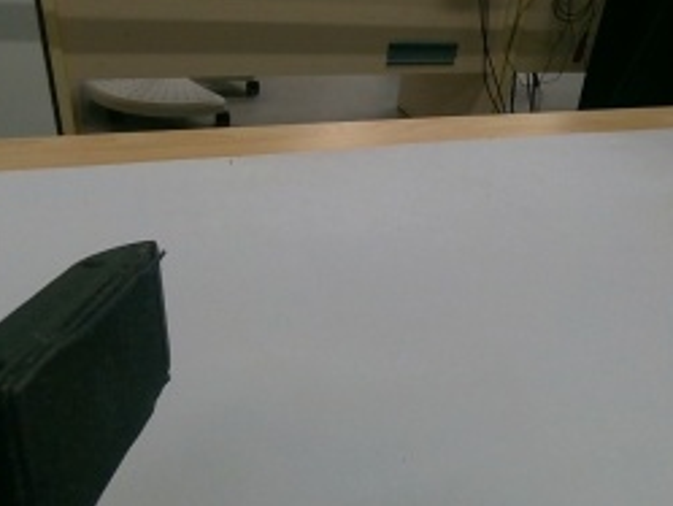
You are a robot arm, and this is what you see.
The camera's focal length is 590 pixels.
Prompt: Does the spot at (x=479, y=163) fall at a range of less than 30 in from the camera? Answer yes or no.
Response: Yes.

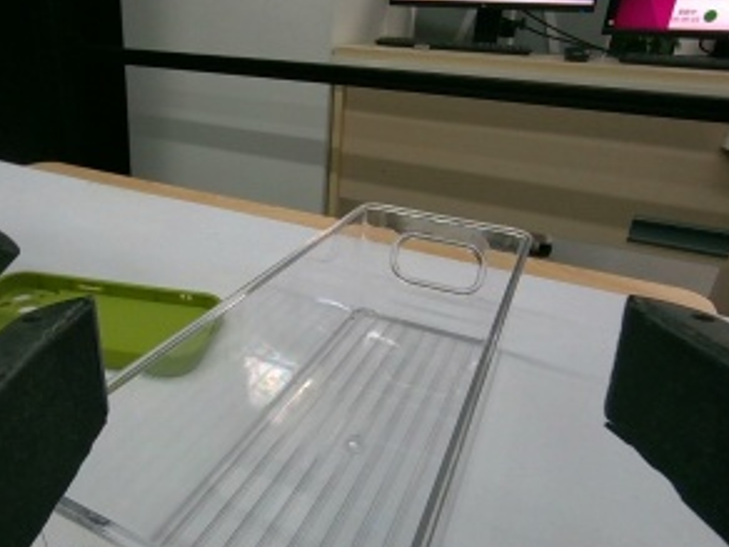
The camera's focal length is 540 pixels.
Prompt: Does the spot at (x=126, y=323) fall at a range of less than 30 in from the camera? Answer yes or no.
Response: Yes.

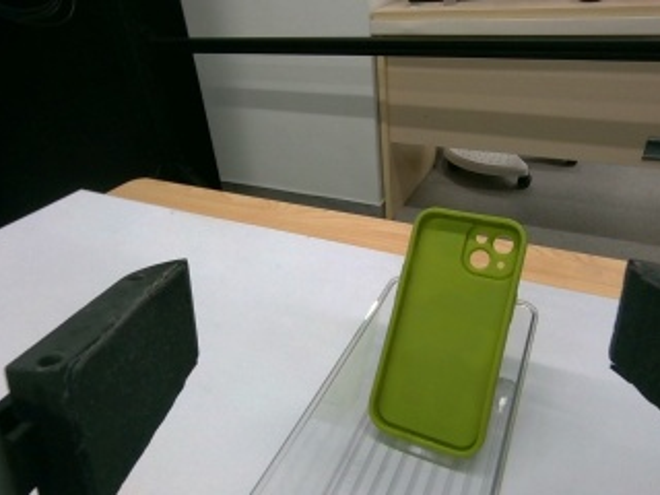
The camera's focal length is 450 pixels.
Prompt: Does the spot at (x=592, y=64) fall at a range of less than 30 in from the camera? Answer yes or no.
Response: No.

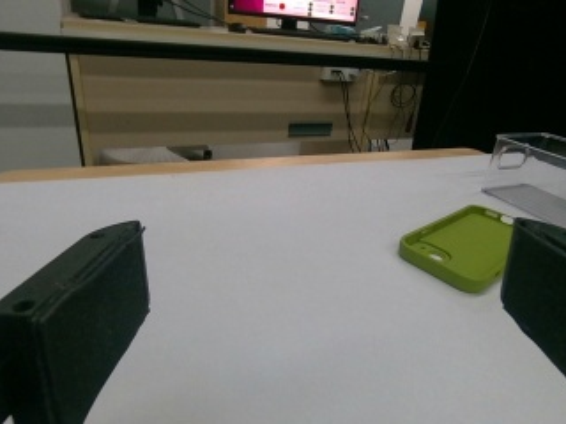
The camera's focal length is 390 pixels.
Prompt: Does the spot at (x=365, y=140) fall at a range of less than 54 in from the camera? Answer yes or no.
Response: No.

